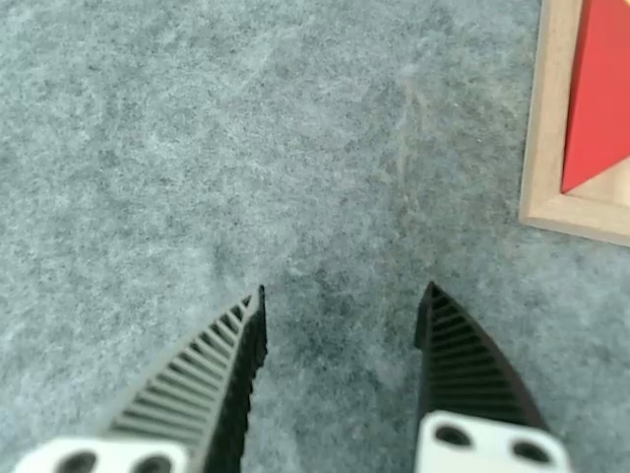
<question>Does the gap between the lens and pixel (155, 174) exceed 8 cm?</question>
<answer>yes</answer>
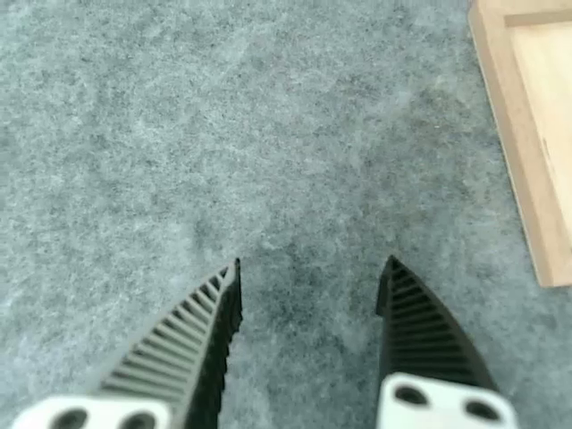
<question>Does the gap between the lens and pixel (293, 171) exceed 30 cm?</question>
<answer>no</answer>
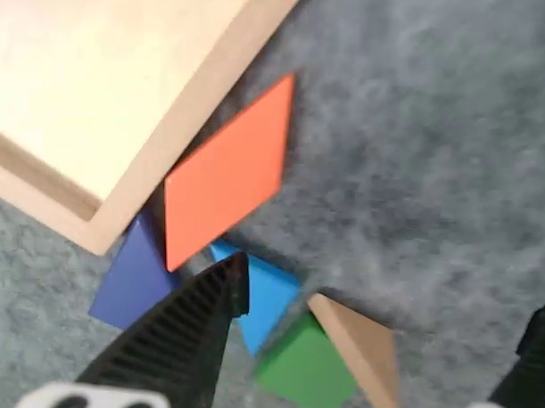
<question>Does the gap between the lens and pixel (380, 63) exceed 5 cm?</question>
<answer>yes</answer>
